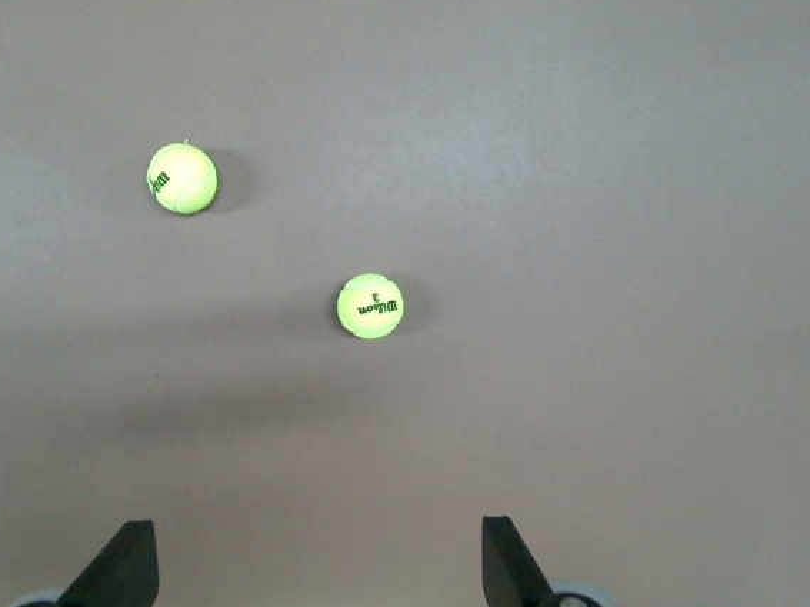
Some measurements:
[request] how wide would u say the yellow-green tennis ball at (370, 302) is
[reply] approximately 6.7 cm
